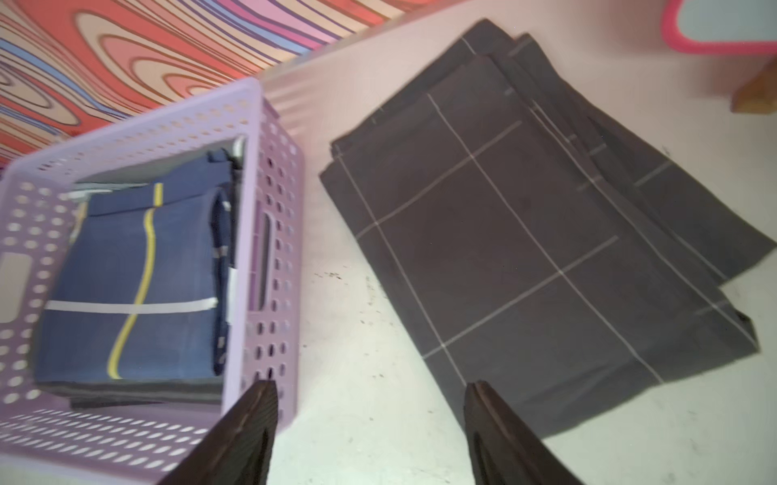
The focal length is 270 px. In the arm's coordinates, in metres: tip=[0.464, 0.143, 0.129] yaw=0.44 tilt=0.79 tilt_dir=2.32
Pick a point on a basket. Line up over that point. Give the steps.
Basket: at (133, 441)
Spot straight below the gripper: (422, 363)
Offset right in the image ≈ -0.211 m
Offset up in the image ≈ -0.056 m
Image right, in the arm's axes = (cos(yaw), sin(yaw)) = (cos(0.44), sin(0.44)) = (0.905, 0.426)
Image up, in the arm's axes = (-sin(yaw), cos(yaw)) = (-0.426, 0.905)
Move = offset right × image right + offset up × image up = -0.211 × (0.905, 0.426) + (-0.056) × (-0.426, 0.905) = (-0.167, -0.141) m
Target = tip + move = (0.464, 0.143) + (-0.167, -0.141) = (0.297, 0.002) m
Distance to move = √((-0.167)² + (-0.141)²) = 0.219 m
Lined up before the move (within 0.02 m)? 0.219 ≥ 0.02, so no
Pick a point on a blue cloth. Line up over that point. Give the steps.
Blue cloth: at (174, 344)
Spot straight below the gripper: (422, 363)
Offset right in the image ≈ -0.189 m
Offset up in the image ≈ 0.008 m
Image right, in the arm's axes = (cos(yaw), sin(yaw)) = (cos(0.44), sin(0.44)) = (0.905, 0.426)
Image up, in the arm's axes = (-sin(yaw), cos(yaw)) = (-0.426, 0.905)
Move = offset right × image right + offset up × image up = -0.189 × (0.905, 0.426) + 0.008 × (-0.426, 0.905) = (-0.174, -0.073) m
Target = tip + move = (0.464, 0.143) + (-0.174, -0.073) = (0.290, 0.070) m
Distance to move = √((-0.174)² + (-0.073)²) = 0.189 m
Lined up before the move (within 0.02 m)? 0.189 ≥ 0.02, so no
